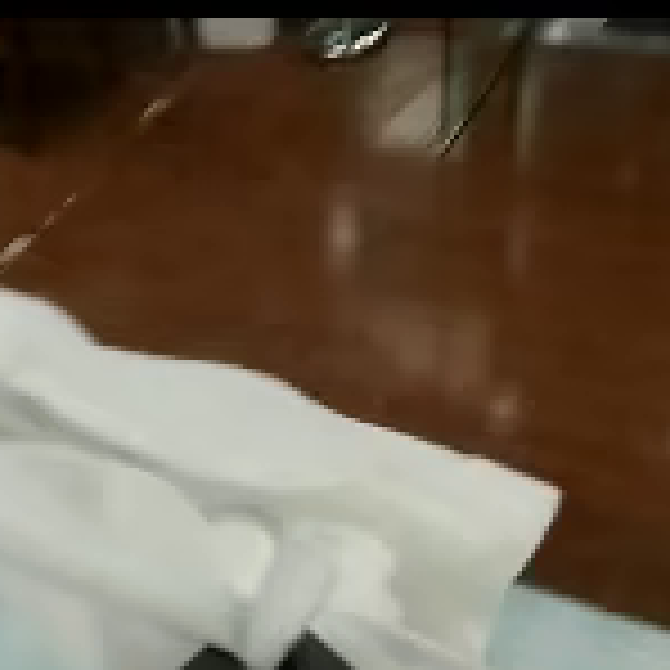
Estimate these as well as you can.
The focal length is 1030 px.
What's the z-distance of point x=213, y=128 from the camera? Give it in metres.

1.335 m

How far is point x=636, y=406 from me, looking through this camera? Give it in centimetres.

91.9 cm

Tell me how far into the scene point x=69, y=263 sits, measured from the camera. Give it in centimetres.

114.9 cm

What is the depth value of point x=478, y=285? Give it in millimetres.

1062 mm

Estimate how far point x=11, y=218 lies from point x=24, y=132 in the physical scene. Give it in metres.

0.198 m

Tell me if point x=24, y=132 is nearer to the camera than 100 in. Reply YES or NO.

YES

